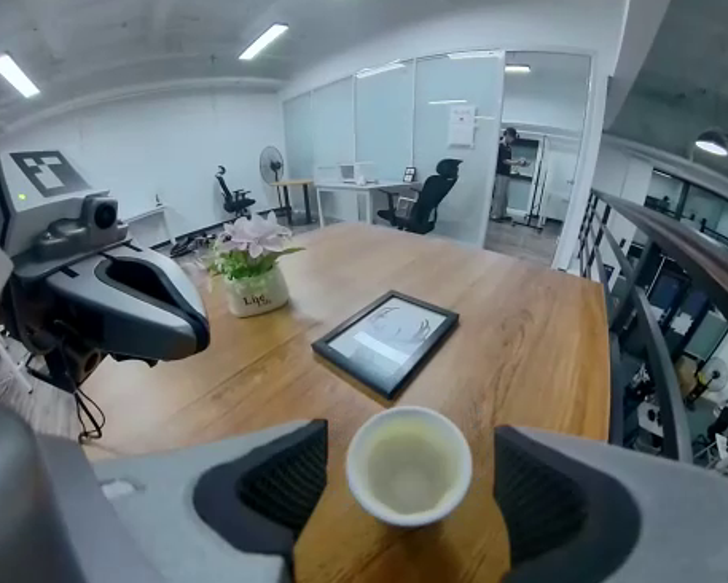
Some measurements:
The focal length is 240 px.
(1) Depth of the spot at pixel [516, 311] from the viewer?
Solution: 40.9cm.
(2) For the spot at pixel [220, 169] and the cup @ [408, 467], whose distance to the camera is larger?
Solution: The spot at pixel [220, 169].
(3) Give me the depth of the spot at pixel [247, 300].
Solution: 45.9cm.
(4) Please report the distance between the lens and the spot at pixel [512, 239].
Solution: 334.6cm.
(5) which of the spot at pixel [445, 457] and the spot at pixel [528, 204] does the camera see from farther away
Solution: The spot at pixel [528, 204].
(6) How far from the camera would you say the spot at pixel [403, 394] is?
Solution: 28.8cm.
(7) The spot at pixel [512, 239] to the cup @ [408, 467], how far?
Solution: 405.4cm.
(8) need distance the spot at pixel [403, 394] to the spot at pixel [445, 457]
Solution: 14.5cm.
